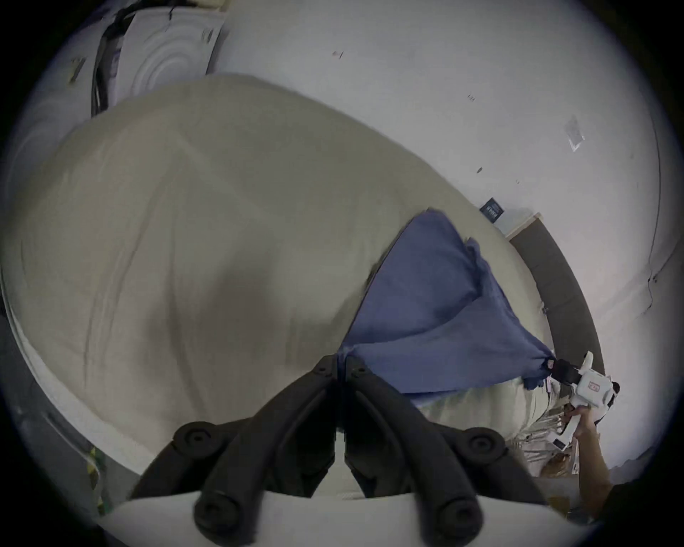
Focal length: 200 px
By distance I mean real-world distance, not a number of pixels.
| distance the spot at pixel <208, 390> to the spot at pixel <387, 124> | 114.7 cm |
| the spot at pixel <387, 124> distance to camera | 82.1 cm |
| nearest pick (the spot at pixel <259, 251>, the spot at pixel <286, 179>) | The spot at pixel <259, 251> |
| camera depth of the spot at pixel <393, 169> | 51.2 cm |
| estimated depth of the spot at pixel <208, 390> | 10.7 cm |
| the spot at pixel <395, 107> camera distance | 74.3 cm |
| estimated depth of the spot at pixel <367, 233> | 28.3 cm |
